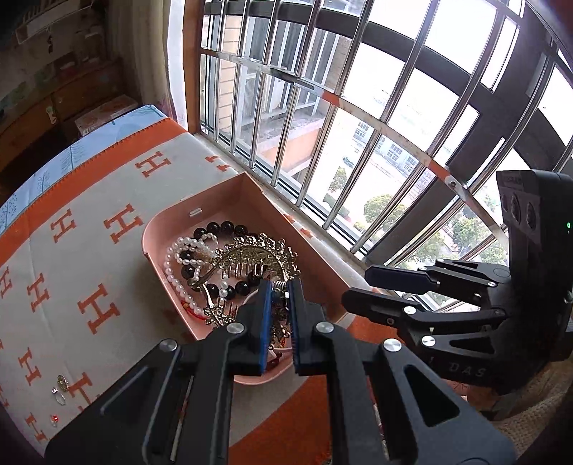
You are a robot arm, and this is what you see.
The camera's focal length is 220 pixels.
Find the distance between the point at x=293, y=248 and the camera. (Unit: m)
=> Roughly 0.219m from the viewpoint.
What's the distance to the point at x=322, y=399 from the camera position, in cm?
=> The depth is 15.8cm.
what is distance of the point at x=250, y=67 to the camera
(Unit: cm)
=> The camera is 51.9cm from the point at x=250, y=67.
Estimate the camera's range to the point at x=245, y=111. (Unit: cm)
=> 70.3cm from the camera.
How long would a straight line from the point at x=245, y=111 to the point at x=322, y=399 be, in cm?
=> It's about 80.6cm.
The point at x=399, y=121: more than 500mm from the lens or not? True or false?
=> False
